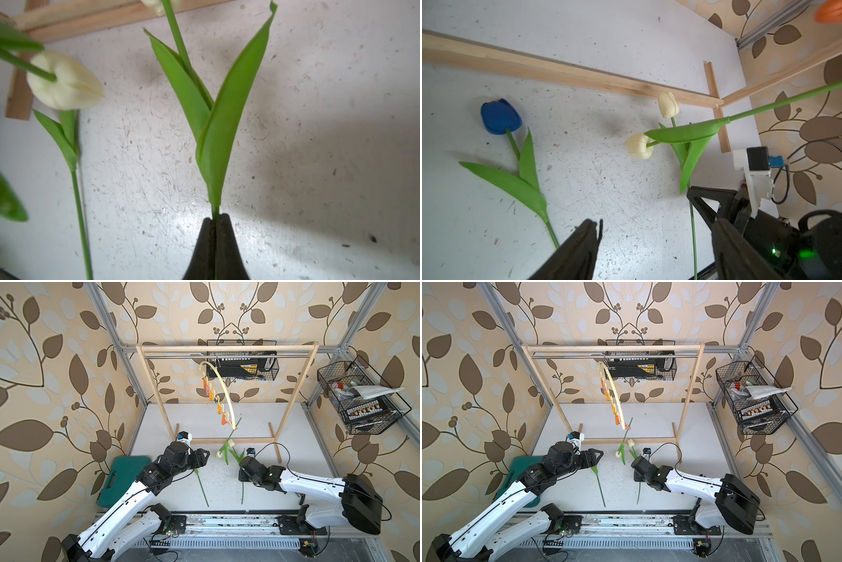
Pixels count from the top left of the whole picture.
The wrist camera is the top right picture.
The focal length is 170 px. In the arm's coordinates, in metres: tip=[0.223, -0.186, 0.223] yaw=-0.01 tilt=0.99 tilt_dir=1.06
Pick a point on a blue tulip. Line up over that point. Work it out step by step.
Blue tulip: pixel (501, 115)
Going straight down, the gripper lands at: (573, 209)
Gap right in the picture ≈ -0.105 m
Gap up in the picture ≈ 0.105 m
Picture right, in the arm's axes = (cos(yaw), sin(yaw)) = (cos(-0.01), sin(-0.01)) = (1.000, -0.010)
Picture up, in the arm's axes = (-sin(yaw), cos(yaw)) = (0.010, 1.000)
Move = gap right × picture right + gap up × picture up = -0.105 × (1.000, -0.010) + 0.105 × (0.010, 1.000) = (-0.104, 0.106) m
Target = tip + move = (0.223, -0.186) + (-0.104, 0.106) = (0.119, -0.080) m
Length of the move = √((-0.104)² + 0.106²) = 0.148 m
Lined up already (within 0.02 m)? 0.148 ≥ 0.02, so no
